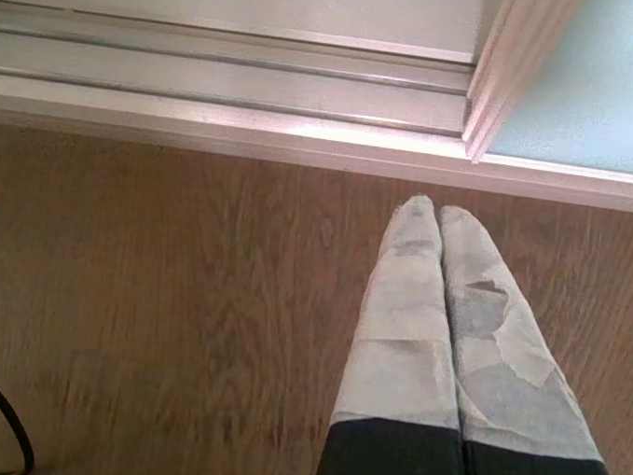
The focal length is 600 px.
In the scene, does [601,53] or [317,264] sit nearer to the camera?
[601,53]

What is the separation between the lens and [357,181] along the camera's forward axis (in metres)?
0.608

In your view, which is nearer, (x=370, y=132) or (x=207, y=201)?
(x=370, y=132)

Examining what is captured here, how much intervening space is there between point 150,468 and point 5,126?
0.373 metres

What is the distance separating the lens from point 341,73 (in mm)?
558

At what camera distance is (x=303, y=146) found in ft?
1.920

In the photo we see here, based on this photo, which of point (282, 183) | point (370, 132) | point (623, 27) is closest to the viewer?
point (623, 27)

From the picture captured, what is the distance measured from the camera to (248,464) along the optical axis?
1.879ft

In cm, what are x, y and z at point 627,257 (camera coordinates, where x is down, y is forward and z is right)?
(2.0, 57.8, 31.9)

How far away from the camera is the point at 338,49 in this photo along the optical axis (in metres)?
0.562

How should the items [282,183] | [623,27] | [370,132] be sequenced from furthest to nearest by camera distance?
[282,183] → [370,132] → [623,27]

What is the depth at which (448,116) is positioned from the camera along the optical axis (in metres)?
0.545

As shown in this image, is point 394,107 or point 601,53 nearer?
point 601,53

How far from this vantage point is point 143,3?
58.0 cm

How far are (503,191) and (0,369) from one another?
0.526m

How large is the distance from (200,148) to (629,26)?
0.420 meters

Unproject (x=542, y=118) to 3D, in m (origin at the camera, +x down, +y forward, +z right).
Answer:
(-0.090, 0.444, 0.174)

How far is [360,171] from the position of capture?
0.606 m

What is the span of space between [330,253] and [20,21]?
36.0 cm

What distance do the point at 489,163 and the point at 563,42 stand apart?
213mm

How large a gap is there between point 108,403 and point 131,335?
68 millimetres

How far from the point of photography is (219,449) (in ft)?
1.894

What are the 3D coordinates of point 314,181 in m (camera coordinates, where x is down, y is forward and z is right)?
(-0.056, 0.611, 0.001)
